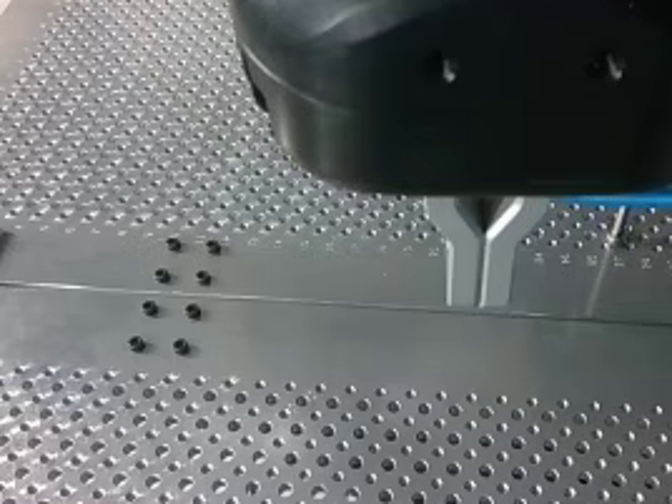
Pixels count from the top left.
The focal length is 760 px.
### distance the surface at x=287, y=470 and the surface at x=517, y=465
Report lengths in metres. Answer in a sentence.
The vector from the surface at x=287, y=470 to the surface at x=517, y=465 has a length of 0.141 metres.

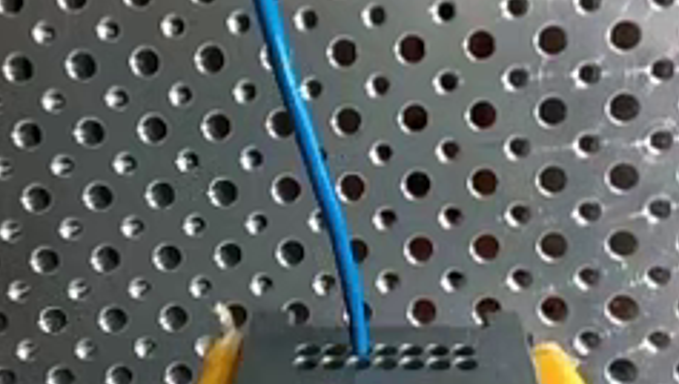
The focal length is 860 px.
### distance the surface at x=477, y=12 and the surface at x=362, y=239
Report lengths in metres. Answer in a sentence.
The vector from the surface at x=477, y=12 to the surface at x=362, y=239 has a length of 0.075 metres.

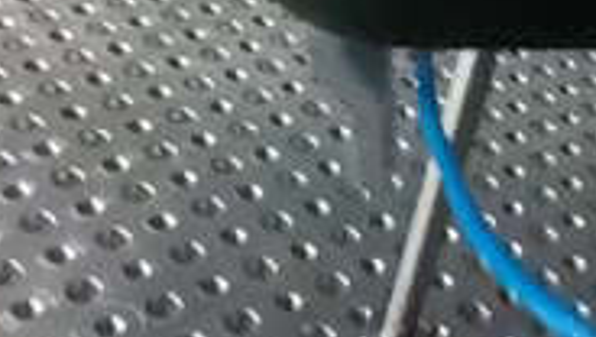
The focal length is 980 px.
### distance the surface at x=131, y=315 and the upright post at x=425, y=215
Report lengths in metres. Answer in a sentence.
The vector from the surface at x=131, y=315 to the upright post at x=425, y=215 has a length of 0.082 metres.

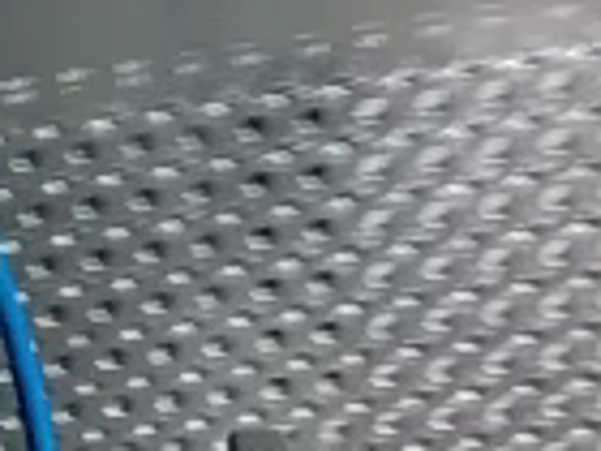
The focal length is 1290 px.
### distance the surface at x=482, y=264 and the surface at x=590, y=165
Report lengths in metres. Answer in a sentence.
The vector from the surface at x=482, y=264 to the surface at x=590, y=165 has a length of 0.048 metres.

